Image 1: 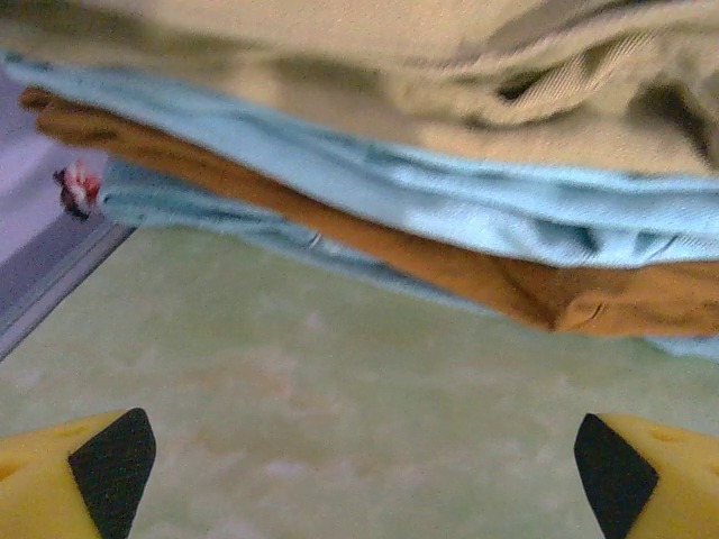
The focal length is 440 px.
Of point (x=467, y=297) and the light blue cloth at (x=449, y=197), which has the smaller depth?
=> The light blue cloth at (x=449, y=197)
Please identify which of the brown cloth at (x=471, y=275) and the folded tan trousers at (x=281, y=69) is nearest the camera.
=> The folded tan trousers
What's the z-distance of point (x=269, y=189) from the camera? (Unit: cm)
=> 20.0 cm
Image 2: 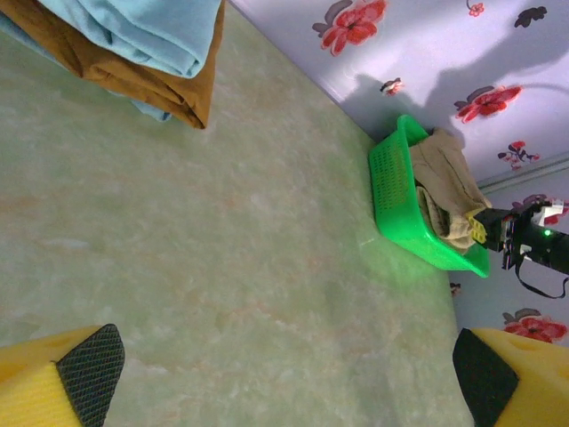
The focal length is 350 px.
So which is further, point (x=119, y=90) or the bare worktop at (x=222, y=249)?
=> The bare worktop at (x=222, y=249)
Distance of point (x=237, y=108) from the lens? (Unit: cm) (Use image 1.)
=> 17.1 cm
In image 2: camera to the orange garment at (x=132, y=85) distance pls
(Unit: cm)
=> 31.5 cm
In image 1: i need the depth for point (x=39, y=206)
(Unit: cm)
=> 28.9 cm
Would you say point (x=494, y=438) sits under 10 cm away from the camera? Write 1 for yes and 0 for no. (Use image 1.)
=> 0
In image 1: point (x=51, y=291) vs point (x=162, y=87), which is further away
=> Point (x=51, y=291)
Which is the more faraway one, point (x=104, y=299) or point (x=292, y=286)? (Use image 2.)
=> Point (x=292, y=286)
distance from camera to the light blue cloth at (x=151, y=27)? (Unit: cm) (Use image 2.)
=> 28.5 cm
